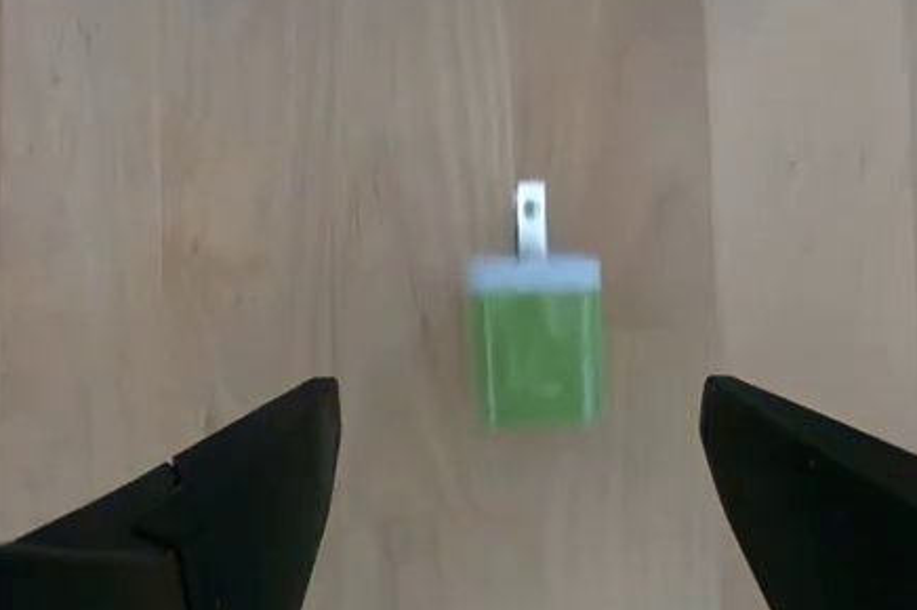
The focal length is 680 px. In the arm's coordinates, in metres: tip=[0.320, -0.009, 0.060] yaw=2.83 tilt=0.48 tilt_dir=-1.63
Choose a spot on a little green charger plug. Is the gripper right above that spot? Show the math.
Little green charger plug: pixel (537, 327)
Spot straight below the gripper: (523, 392)
Offset right in the image ≈ 0.003 m
Offset up in the image ≈ 0.014 m
Image right, in the arm's axes = (cos(yaw), sin(yaw)) = (cos(2.83), sin(2.83)) = (-0.952, 0.307)
Image up, in the arm's axes = (-sin(yaw), cos(yaw)) = (-0.307, -0.952)
Move = offset right × image right + offset up × image up = 0.003 × (-0.952, 0.307) + 0.014 × (-0.307, -0.952) = (-0.007, -0.012) m
Target = tip + move = (0.320, -0.009) + (-0.007, -0.012) = (0.313, -0.021) m
Distance to move = √((-0.007)² + (-0.012)²) = 0.014 m
Lined up (within 0.02 m)? 0.014 < 0.02, so yes
